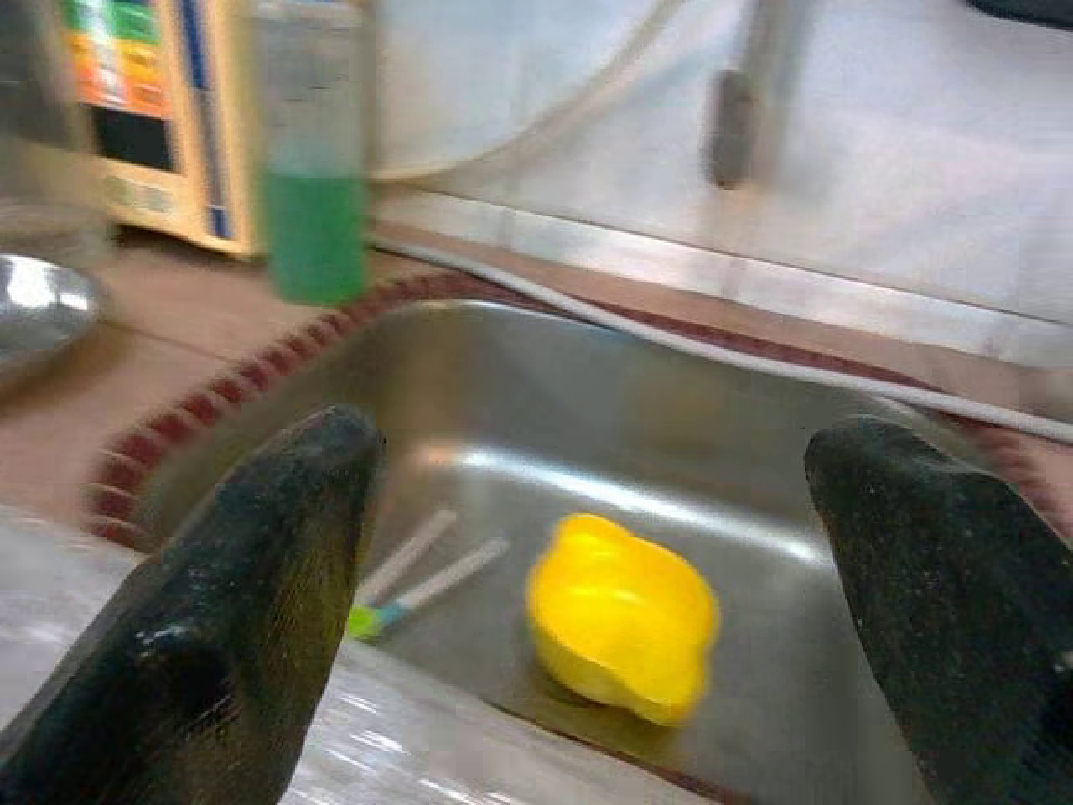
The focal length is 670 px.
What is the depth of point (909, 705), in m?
0.075
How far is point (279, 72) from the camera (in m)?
0.364
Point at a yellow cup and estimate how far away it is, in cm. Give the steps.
Position in the image: (621, 612)
Opposite edges: (585, 696), (660, 546)
Apparent size = sqrt((660 - 585)^2 + (696 - 546)^2) = 168 px
Physical size ≈ 10.4 cm
Distance = focal length * physical size / apparent size = 670 * 10.4 / 168 = 41.5 cm
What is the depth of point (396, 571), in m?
0.448
